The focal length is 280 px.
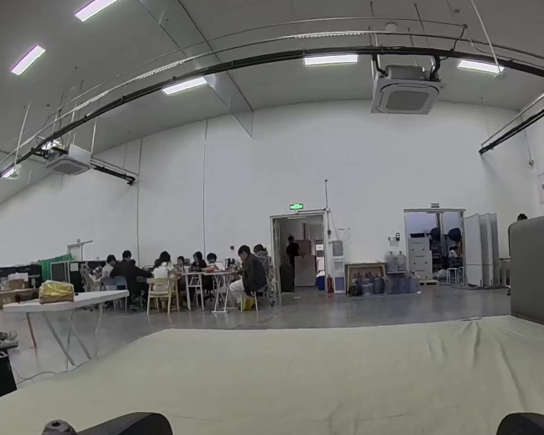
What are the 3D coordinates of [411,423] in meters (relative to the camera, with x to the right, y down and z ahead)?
(0.262, 0.398, 0.402)

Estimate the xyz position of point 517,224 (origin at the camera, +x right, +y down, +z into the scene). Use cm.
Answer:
(122.0, -3.0, 107.3)

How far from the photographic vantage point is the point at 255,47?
5.436 meters

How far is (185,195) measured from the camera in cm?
818.0

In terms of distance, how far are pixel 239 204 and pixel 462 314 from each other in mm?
6009

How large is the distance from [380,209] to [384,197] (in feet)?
1.096

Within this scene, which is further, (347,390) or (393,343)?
(393,343)

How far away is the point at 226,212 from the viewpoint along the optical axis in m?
7.801

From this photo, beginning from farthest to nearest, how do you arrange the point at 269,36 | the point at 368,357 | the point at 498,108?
the point at 498,108
the point at 269,36
the point at 368,357

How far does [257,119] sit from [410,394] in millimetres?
8234

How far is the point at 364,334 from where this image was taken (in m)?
1.111

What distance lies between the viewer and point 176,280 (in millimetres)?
5437

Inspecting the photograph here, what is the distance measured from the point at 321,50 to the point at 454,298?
193.02 inches

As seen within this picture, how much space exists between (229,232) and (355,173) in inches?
144.45

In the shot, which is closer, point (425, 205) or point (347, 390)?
point (347, 390)

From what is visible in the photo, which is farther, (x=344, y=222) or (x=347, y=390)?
(x=344, y=222)

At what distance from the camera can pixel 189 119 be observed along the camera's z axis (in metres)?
8.364

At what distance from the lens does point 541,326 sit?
0.761 metres

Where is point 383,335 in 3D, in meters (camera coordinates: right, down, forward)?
(0.464, 0.495, 1.062)

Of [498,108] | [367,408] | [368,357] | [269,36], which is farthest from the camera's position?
[498,108]

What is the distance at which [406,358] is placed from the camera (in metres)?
0.759

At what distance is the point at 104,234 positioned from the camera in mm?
8701

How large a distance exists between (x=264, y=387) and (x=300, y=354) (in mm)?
296
